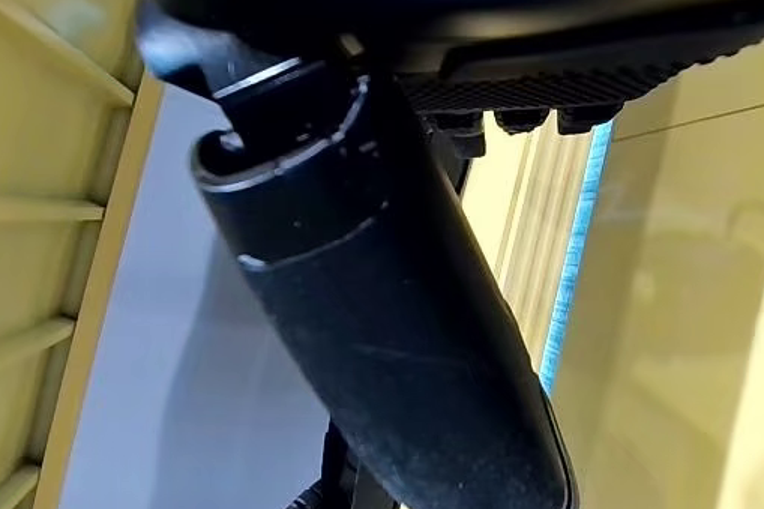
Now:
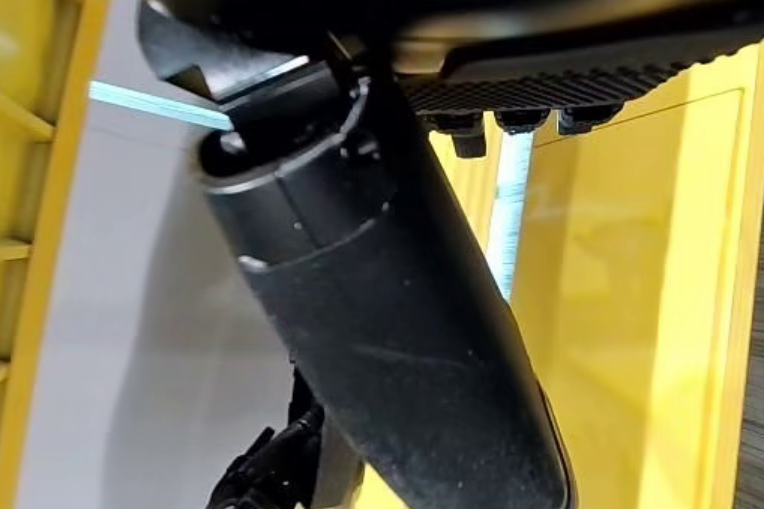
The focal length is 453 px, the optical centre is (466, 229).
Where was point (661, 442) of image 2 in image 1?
[741, 482]
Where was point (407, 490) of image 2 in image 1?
on the gripper
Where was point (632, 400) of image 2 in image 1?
[709, 429]
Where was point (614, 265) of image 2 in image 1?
[697, 275]
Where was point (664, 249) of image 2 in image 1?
[762, 263]
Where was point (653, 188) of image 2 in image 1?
[753, 191]
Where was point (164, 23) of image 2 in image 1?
on the gripper
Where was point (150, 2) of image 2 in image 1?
on the gripper
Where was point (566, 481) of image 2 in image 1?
on the gripper
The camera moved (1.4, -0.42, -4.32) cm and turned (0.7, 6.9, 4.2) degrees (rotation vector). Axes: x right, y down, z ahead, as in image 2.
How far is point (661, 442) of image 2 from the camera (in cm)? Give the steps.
Same point in image 1: (741, 482)
Lens distortion: small
With the camera's turn undone = (741, 482) rotated by (-0.7, -6.9, -4.2) degrees = (689, 455)
Shift in x = 689 - 661 = 28 px
Pixels from centre = 689 - 466 = 223 px
Depth = (focal length · move right - pixels from centre · move ahead) / shift = (453 · 1.4 - 223 · (-4.32)) / 28 = (634.2 - (-963.36)) / 28 = 1597.56 / 28 = 57.1 cm
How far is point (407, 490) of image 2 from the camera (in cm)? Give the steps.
Same point in image 1: it moves with the camera, so can't triangulate
Depth by eye ≈ 7.8 cm
